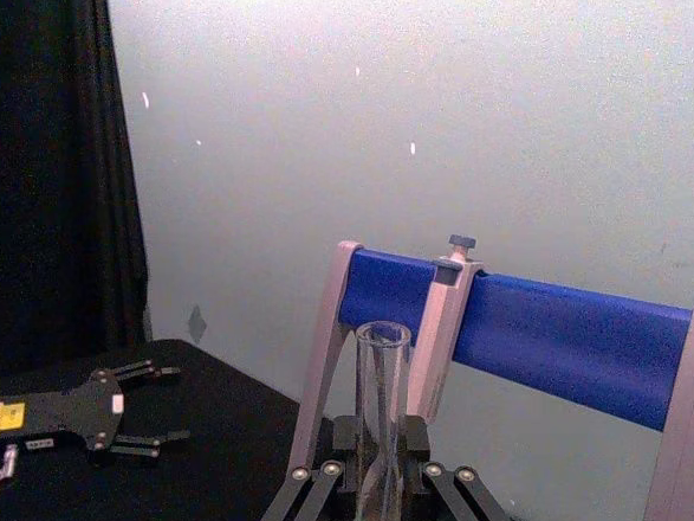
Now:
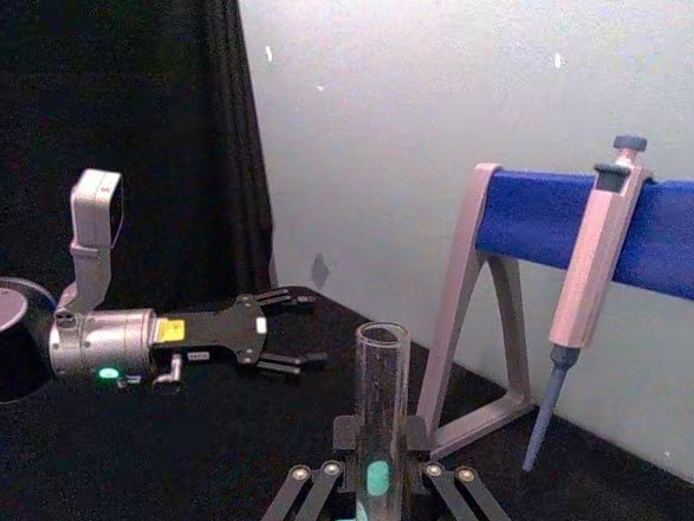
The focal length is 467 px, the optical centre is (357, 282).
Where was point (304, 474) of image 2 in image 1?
on the gripper
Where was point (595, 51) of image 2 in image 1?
[442, 145]
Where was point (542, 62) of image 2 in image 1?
[400, 148]
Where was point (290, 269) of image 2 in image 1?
[166, 320]
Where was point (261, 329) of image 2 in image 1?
[118, 408]
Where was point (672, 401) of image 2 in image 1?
[514, 454]
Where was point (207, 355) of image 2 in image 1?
[51, 442]
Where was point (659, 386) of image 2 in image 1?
[503, 441]
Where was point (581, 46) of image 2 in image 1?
[431, 139]
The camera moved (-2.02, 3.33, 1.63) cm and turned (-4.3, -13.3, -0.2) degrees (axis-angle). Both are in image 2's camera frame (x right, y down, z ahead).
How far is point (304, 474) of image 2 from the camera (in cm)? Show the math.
Match in image 1: it moves with the camera, so can't triangulate
Estimated depth ≈ 13.5 cm
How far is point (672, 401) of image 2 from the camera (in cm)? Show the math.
Match in image 1: (514, 454)
Lens distortion: small
Corrected for the turn = (514, 454) rotated by (4.3, 13.3, 0.2) degrees = (641, 433)
Parallax in y = 433 - 401 = 32 px
Pixels from centre = 433 - 282 = 151 px
Depth = (focal length · move down - pixels from centre · move ahead) / parallax = (467 · 3.33 - 151 · 1.63) / 32 = (1555.11 - 246.13) / 32 = 1308.98 / 32 = 40.9 cm
